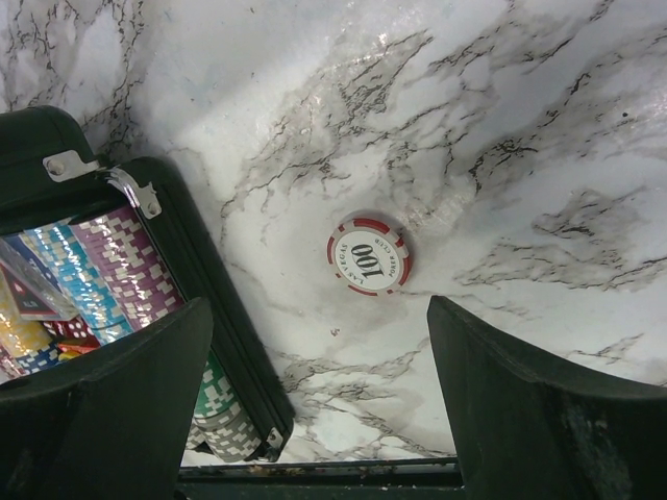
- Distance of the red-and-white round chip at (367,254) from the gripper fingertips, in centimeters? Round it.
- The distance separating the red-and-white round chip at (367,254) from the fingertips is 5cm.
